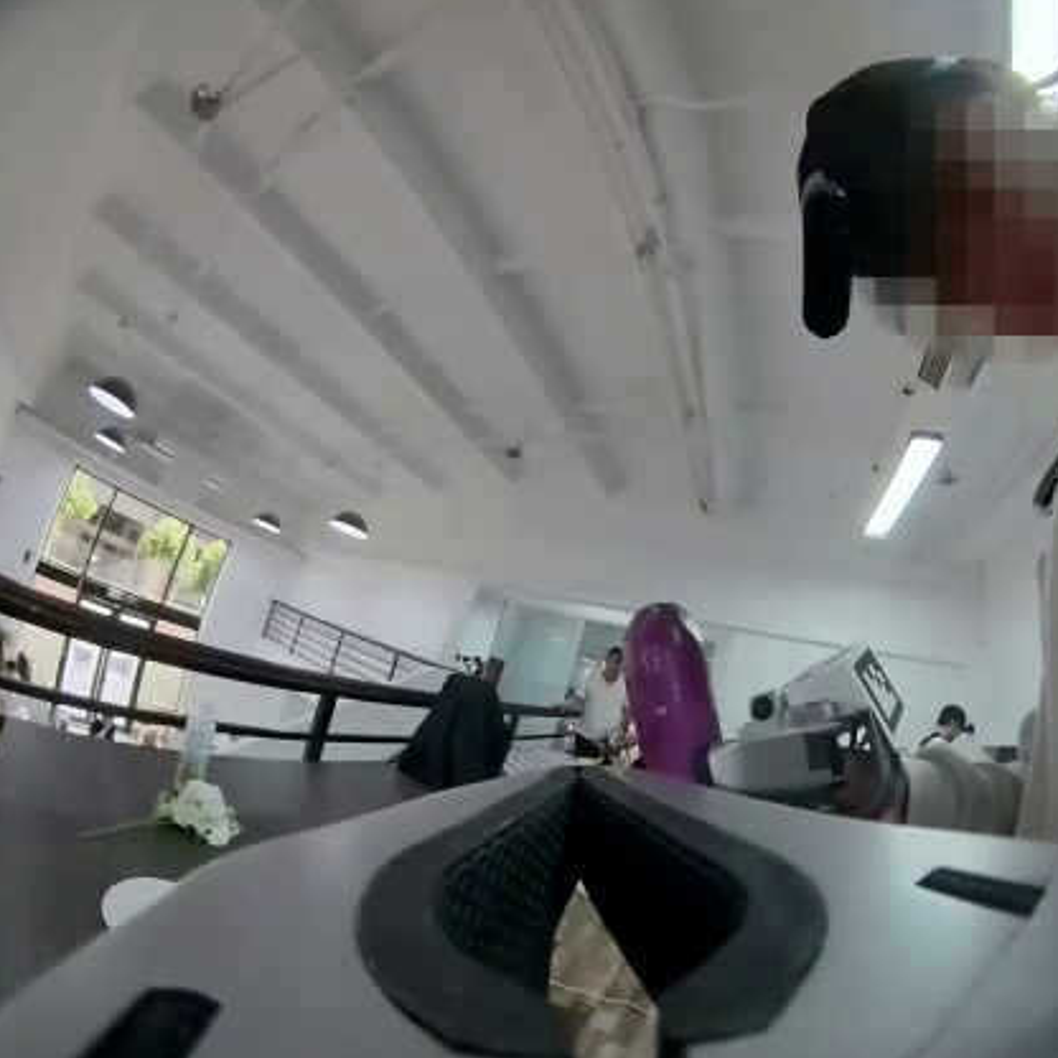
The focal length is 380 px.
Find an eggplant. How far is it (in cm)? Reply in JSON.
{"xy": [665, 690], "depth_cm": 17.8}
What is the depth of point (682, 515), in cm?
422.0
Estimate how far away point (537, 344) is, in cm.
271.8
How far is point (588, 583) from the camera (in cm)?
450.7
